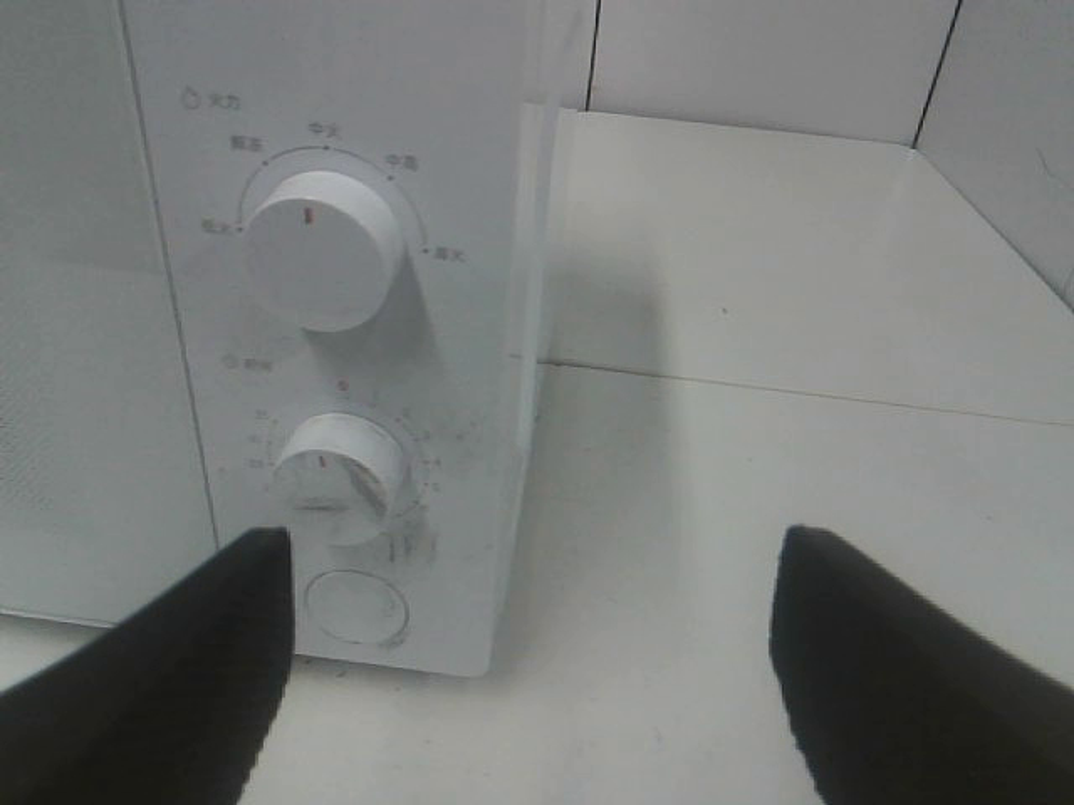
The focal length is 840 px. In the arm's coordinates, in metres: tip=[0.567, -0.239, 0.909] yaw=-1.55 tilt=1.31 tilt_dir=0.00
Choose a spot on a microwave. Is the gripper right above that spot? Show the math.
Microwave: pixel (277, 208)
Spot straight below the gripper: below the image
Error right in the image ≈ -0.060 m
Error up in the image ≈ 0.103 m
Image right, in the arm's axes = (cos(yaw), sin(yaw)) = (cos(-1.55), sin(-1.55)) = (0.021, -1.000)
Image up, in the arm's axes = (-sin(yaw), cos(yaw)) = (1.000, 0.021)
Move = error right × image right + error up × image up = -0.060 × (0.021, -1.000) + 0.103 × (1.000, 0.021) = (0.102, 0.062) m
Target = tip + move = (0.567, -0.239) + (0.102, 0.062) = (0.669, -0.177) m
Length of the move = √(0.102² + 0.062²) = 0.119 m
Lined up (within 0.02 m)? 0.119 ≥ 0.02, so no
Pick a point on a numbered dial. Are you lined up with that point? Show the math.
Numbered dial: pixel (326, 247)
Spot straight below the gripper: below the image
Error right in the image ≈ -0.049 m
Error up in the image ≈ 0.101 m
Image right, in the arm's axes = (cos(yaw), sin(yaw)) = (cos(-1.55), sin(-1.55)) = (0.021, -1.000)
Image up, in the arm's axes = (-sin(yaw), cos(yaw)) = (1.000, 0.021)
Move = error right × image right + error up × image up = -0.049 × (0.021, -1.000) + 0.101 × (1.000, 0.021) = (0.100, 0.051) m
Target = tip + move = (0.567, -0.239) + (0.100, 0.051) = (0.667, -0.188) m
Length of the move = √(0.100² + 0.051²) = 0.112 m
Lined up (within 0.02 m)? 0.112 ≥ 0.02, so no
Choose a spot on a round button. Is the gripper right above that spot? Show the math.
Round button: pixel (353, 604)
Spot straight below the gripper: below the image
Error right in the image ≈ -0.047 m
Error up in the image ≈ 0.108 m
Image right, in the arm's axes = (cos(yaw), sin(yaw)) = (cos(-1.55), sin(-1.55)) = (0.021, -1.000)
Image up, in the arm's axes = (-sin(yaw), cos(yaw)) = (1.000, 0.021)
Move = error right × image right + error up × image up = -0.047 × (0.021, -1.000) + 0.108 × (1.000, 0.021) = (0.107, 0.049) m
Target = tip + move = (0.567, -0.239) + (0.107, 0.049) = (0.674, -0.190) m
Length of the move = √(0.107² + 0.049²) = 0.118 m
Lined up (within 0.02 m)? 0.118 ≥ 0.02, so no
